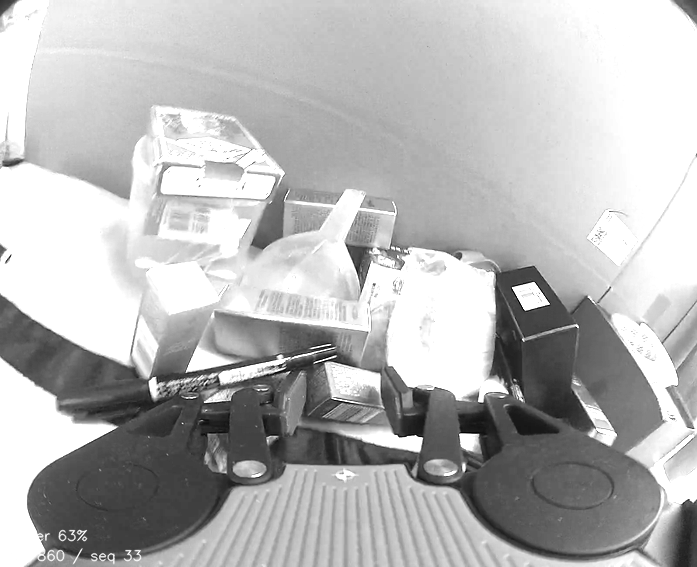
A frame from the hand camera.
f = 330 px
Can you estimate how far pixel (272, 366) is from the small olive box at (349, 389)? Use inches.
1.6 inches.
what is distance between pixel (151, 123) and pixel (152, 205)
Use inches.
1.8 inches.
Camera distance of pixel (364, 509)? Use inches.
2.0 inches.
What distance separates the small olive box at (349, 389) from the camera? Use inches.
6.3 inches.
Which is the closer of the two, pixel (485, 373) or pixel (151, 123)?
Pixel (151, 123).
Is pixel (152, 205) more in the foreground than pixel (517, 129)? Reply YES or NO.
YES.
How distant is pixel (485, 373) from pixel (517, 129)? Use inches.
7.5 inches.
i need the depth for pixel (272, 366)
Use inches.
6.1 inches.
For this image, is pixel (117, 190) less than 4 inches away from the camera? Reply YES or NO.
NO.
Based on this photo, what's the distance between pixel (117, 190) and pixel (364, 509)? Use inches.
11.5 inches.
